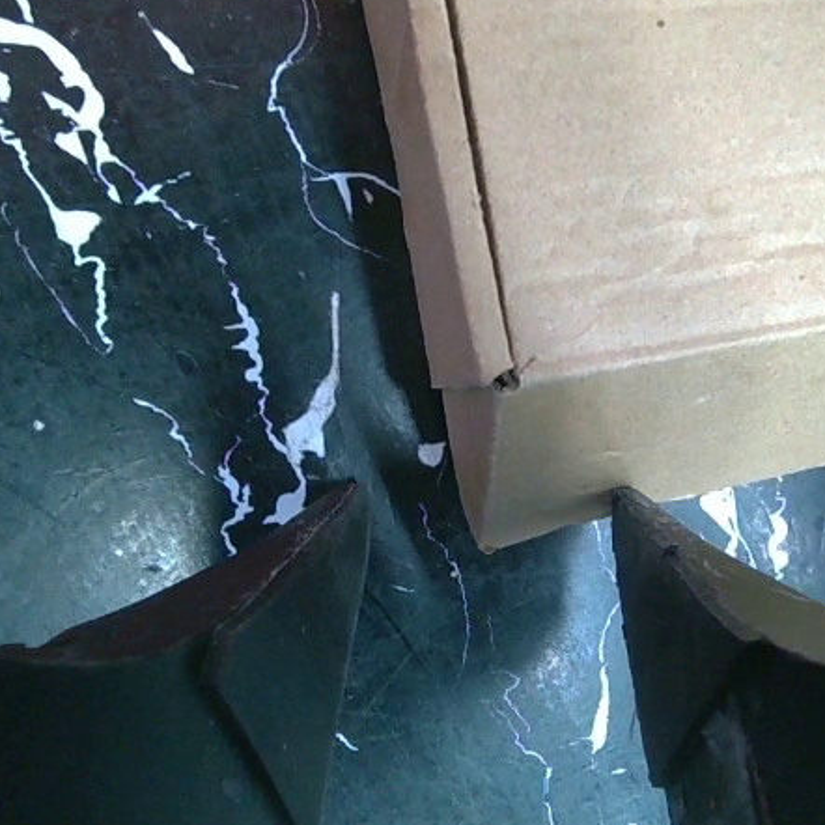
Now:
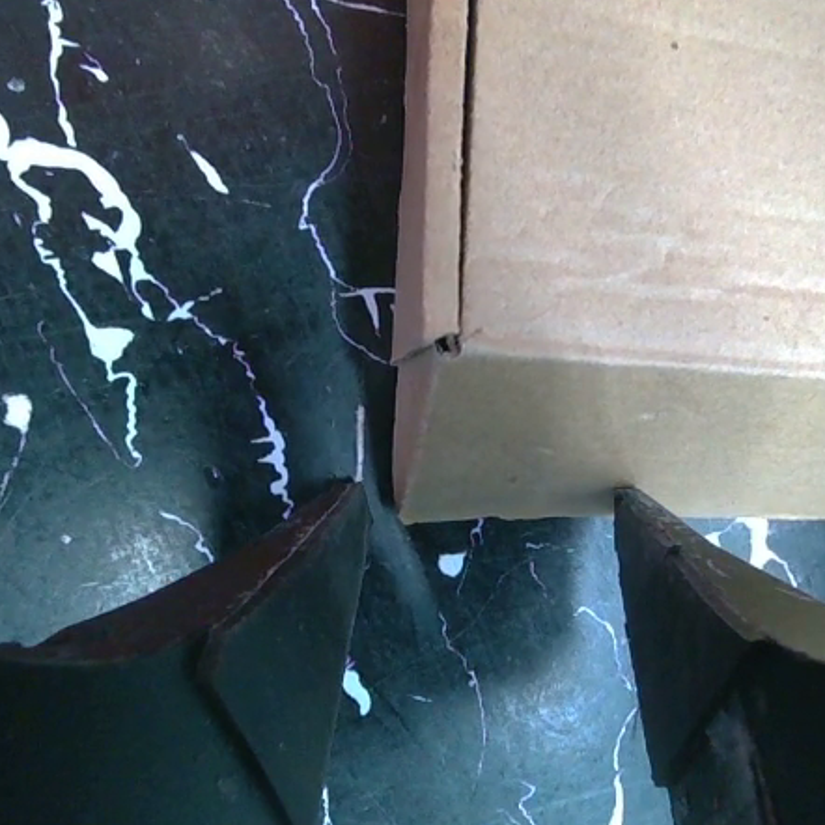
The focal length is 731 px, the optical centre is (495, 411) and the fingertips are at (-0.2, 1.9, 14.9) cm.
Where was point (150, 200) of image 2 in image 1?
[112, 80]
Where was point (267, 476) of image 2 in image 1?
[242, 364]
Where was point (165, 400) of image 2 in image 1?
[135, 285]
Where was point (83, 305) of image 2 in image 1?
[47, 187]
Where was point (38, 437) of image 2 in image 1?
[6, 322]
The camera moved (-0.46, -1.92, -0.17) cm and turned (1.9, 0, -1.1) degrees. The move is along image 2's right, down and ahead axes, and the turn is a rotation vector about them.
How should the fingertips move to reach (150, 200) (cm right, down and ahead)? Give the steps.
Match in image 1: (112, 80)
Lens distortion: small
Corrected for the turn = (112, 80) rotated by (-1.9, 0, 1.1) degrees = (124, 102)
Parallax in y = 102 - 200 = -98 px
Pixels from centre = 102 - 411 = -309 px
Depth = (focal length * move down - pixels from centre * move ahead) / parallax = (731 * (-1.92) - (-309) * (-0.17)) / (-98) = (-1403.52 - 52.53) / (-98) = -1456.05 / (-98) = 14.9 cm
Right of the camera = (x - centre x) * depth / focal length = (150 - 495) * 14.9 / 731 = -7.0 cm
Down from the camera = (y - centre y) * depth / focal length = (200 - 411) * 14.9 / 731 = -4.3 cm
Offset = (right, down, depth) - fingertips = (-7.0, -4.3, 14.9) - (-0.2, 1.9, 14.9) = (-6.8, -6.2, 0.0) cm
Would closing now pinch that exact spot? no
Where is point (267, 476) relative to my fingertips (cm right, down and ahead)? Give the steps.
Match in image 1: (242, 364)
Lens distortion: small
Corrected for the turn = (242, 364) rotated by (-1.9, 0, 1.1) degrees = (243, 383)
Parallax in y = 383 - 476 = -93 px
Pixels from centre = 383 - 411 = -28 px
Depth = (focal length * move down - pixels from centre * move ahead) / parallax = (731 * (-1.92) - (-28) * (-0.17)) / (-93) = (-1403.52 - 4.76) / (-93) = -1408.28 / (-93) = 15.1 cm
Right of the camera = (x - centre x) * depth / focal length = (267 - 495) * 15.1 / 731 = -4.7 cm
Down from the camera = (y - centre y) * depth / focal length = (476 - 411) * 15.1 / 731 = 1.3 cm
Offset = (right, down, depth) - fingertips = (-4.7, 1.3, 15.1) - (-0.2, 1.9, 14.9) = (-4.5, -0.6, 0.2) cm
Would closing now pinch that exact spot? maybe
